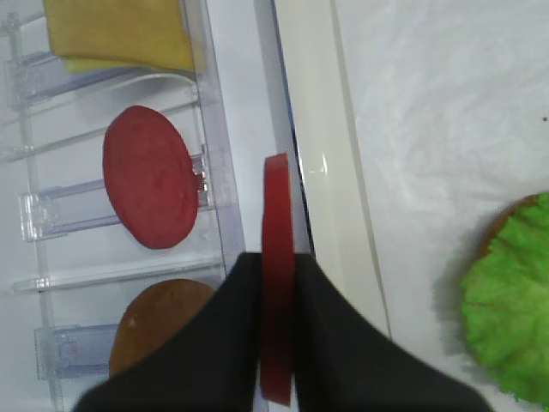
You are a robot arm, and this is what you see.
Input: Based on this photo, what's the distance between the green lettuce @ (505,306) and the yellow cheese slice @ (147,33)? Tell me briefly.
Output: 9.7 inches or so.
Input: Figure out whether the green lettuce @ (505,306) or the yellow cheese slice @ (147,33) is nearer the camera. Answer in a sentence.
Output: The closer one is the green lettuce.
